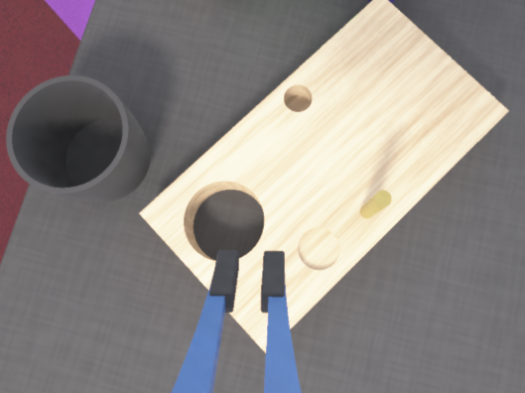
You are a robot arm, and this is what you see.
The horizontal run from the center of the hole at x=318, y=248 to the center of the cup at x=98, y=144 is 15cm.
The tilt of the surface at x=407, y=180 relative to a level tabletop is 0°.
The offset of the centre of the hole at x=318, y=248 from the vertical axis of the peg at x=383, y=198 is 4cm.
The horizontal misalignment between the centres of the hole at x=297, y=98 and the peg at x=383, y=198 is 8cm.
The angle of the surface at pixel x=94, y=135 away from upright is 90°.
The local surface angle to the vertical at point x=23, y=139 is 1°.
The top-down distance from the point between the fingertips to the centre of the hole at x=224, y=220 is 4cm.
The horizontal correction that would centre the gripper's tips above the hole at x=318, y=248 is 3cm.
